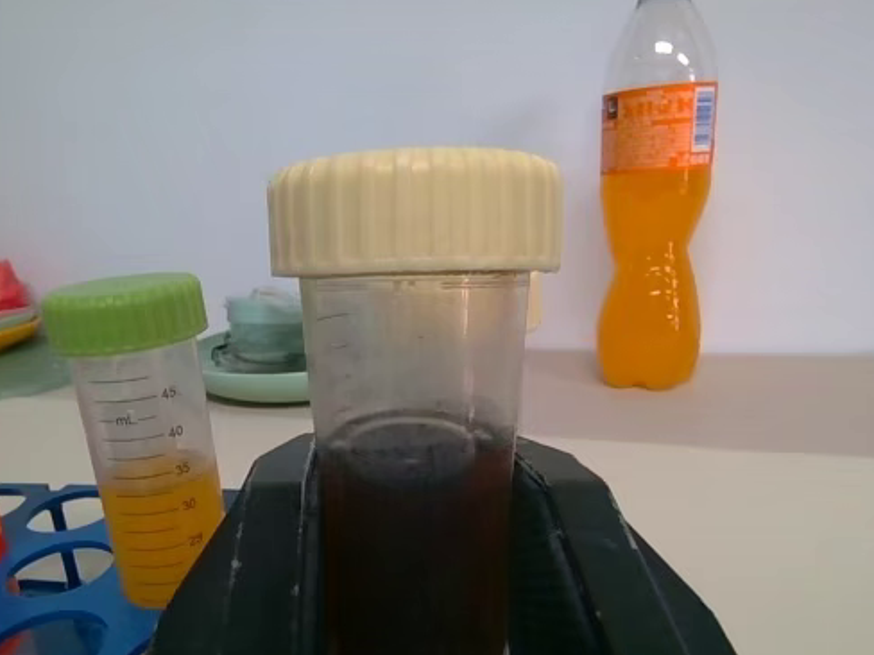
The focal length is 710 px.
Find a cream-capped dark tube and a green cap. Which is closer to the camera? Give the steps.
Cream-capped dark tube: at (414, 246), depth: about 7.0 cm
Green cap: at (133, 312), depth: about 13.9 cm
Comparison: 7.0 < 13.9
Closer to the camera: cream-capped dark tube
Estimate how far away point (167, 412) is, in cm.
14.9
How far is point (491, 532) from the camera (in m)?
0.080
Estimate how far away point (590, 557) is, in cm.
6.7
